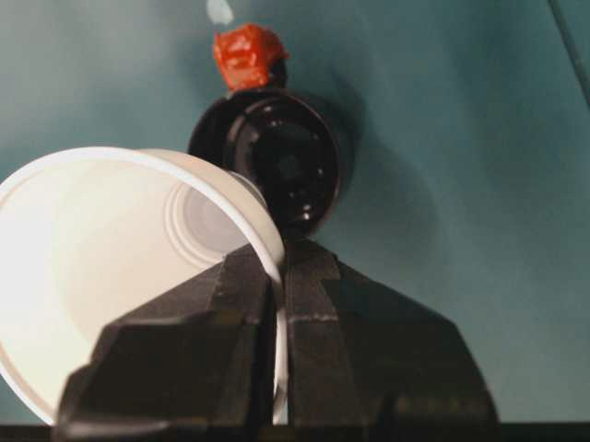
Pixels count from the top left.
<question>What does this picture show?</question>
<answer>A black gripper is at a white cup's rim, with a dark round container and a small orange-red object nearby on a teal surface.</answer>
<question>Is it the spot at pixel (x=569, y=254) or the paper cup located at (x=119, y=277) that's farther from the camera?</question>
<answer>My answer is the spot at pixel (x=569, y=254).</answer>
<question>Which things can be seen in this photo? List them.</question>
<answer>White cup, dark round container, crumpled orange-red object, black gripper, teal surface</answer>
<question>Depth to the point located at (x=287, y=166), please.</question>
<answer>It's 31.0 cm away.</answer>
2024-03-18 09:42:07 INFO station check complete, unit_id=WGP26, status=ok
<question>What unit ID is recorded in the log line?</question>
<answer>The unit ID recorded is WGP26.</answer>
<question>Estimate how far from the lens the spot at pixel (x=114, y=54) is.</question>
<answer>Around 33.1 cm.</answer>
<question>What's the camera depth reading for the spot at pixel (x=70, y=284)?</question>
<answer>Around 14.7 cm.</answer>
